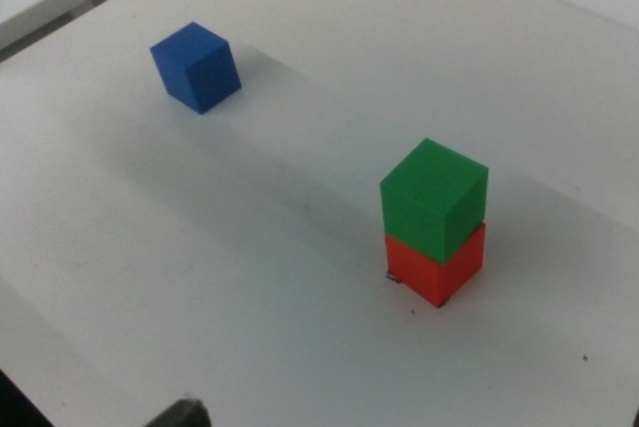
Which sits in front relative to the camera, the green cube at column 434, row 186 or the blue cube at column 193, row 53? The green cube
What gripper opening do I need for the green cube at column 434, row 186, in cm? 6.8 cm
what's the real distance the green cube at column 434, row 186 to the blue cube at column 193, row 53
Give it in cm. 29.6 cm
